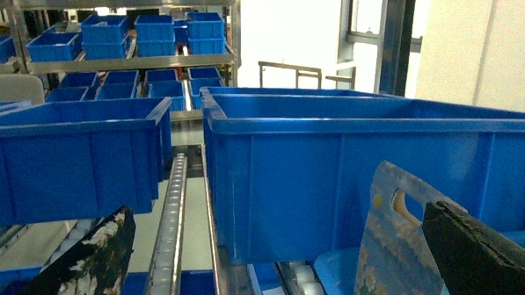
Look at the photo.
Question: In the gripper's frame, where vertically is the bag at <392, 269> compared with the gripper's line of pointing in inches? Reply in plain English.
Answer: 7 inches down in the wrist view.

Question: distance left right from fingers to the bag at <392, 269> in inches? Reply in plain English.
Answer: Estimate: 4 inches right.

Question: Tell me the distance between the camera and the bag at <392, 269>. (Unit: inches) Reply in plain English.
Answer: Around 11 inches.

